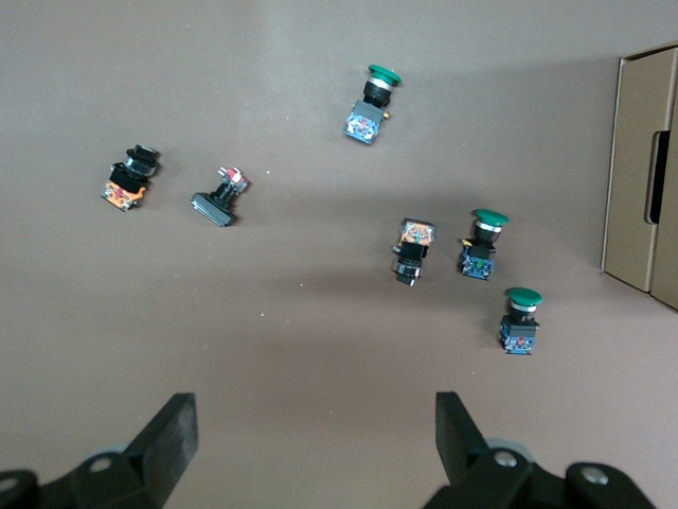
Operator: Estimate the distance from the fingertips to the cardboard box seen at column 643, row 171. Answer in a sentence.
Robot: Measured at the fingertips, my distance to the cardboard box seen at column 643, row 171 is 0.428 m.
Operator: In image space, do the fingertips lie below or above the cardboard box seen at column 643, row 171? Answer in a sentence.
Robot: In the picture, the fingertips are below the cardboard box seen at column 643, row 171.
